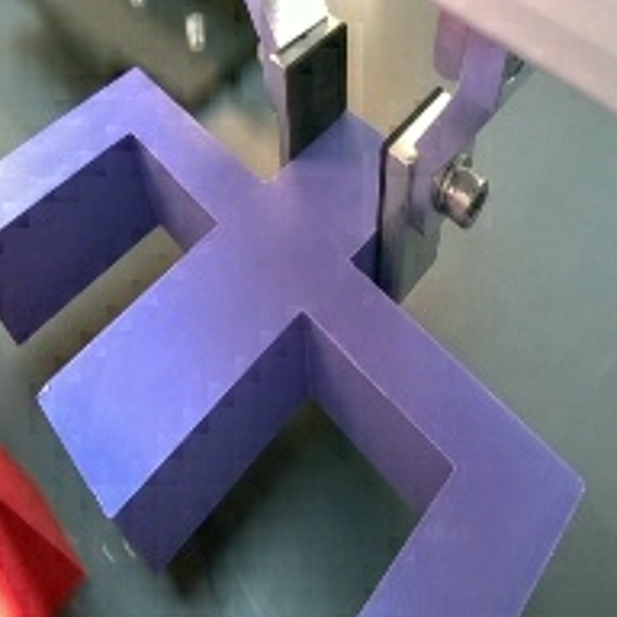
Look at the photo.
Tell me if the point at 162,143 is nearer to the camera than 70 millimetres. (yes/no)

No

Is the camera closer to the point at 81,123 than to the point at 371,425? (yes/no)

No

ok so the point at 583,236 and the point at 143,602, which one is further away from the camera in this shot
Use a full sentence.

In this photo, of the point at 583,236 and the point at 143,602, the more distant one is the point at 583,236.

